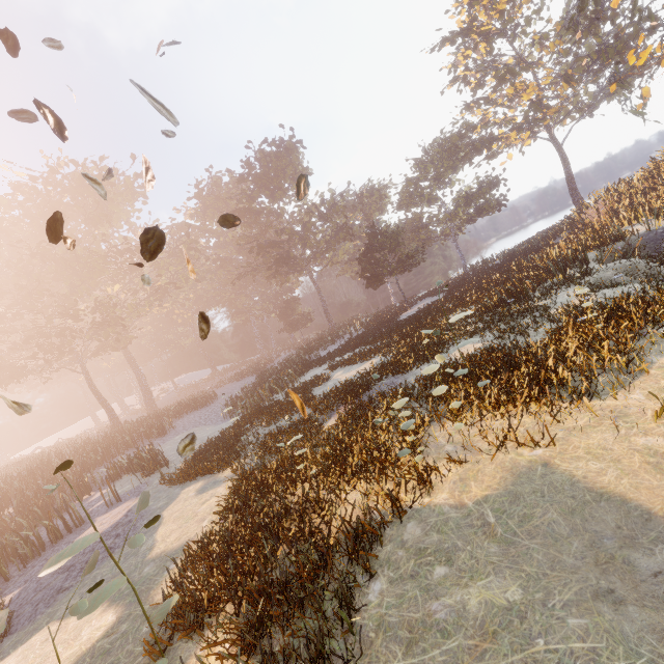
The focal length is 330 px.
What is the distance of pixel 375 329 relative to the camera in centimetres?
2798

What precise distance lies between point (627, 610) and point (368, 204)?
5585 centimetres

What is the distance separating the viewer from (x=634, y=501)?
3.98 m

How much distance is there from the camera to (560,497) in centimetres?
442

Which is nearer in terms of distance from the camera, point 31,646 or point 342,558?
point 342,558

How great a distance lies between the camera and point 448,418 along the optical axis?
7.50 meters

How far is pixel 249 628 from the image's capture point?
4.41 m

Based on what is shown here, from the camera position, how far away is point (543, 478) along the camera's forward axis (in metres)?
4.81

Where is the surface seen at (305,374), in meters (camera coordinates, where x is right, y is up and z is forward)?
(-2.02, -3.21, 25.34)

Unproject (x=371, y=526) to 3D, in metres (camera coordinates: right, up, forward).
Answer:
(0.64, -3.13, 5.34)

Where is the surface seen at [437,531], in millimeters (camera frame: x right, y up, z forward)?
(1484, -2815, 4680)

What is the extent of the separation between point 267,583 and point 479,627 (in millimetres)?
2917

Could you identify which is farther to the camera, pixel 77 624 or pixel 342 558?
pixel 77 624

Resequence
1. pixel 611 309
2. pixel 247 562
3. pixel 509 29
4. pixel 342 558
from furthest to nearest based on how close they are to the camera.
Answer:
pixel 509 29 > pixel 611 309 > pixel 247 562 > pixel 342 558

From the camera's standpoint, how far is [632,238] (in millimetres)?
16891

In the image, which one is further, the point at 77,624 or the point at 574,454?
the point at 77,624

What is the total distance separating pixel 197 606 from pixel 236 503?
9.57 feet

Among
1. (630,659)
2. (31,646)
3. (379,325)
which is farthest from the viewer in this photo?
(379,325)

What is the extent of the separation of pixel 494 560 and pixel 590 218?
108 ft

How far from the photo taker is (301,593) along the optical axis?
467 centimetres

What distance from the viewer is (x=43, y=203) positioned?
38.4 meters

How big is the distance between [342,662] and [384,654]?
47 centimetres

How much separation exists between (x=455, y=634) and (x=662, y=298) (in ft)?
28.8
